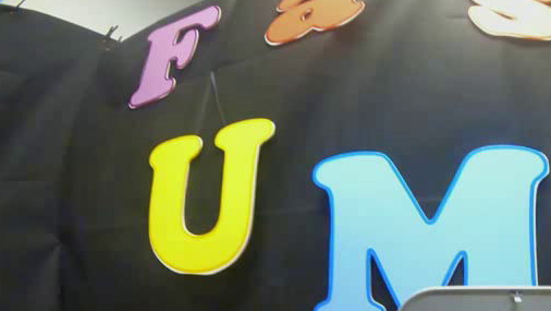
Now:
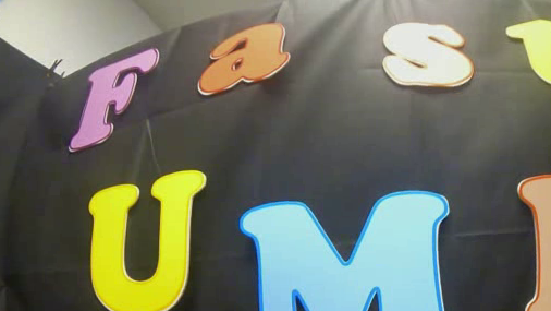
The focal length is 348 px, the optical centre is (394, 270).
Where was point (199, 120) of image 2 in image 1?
[267, 70]
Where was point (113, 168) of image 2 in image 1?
[175, 122]
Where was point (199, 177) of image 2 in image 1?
[268, 125]
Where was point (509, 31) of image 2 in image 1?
out of view
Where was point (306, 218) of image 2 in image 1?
[387, 170]
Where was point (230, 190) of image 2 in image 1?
[301, 141]
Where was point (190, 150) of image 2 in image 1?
[257, 100]
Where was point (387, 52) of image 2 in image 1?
[471, 3]
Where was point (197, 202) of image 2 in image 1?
[265, 152]
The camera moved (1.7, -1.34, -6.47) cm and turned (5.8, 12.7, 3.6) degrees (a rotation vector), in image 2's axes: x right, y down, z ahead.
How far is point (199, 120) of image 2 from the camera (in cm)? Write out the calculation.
In image 1: (267, 70)
Lens distortion: too large to triangulate
Depth by eye ≈ 56.0 cm
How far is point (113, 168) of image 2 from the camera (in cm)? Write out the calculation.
In image 1: (175, 122)
Lens distortion: too large to triangulate
Depth by eye ≈ 54.0 cm
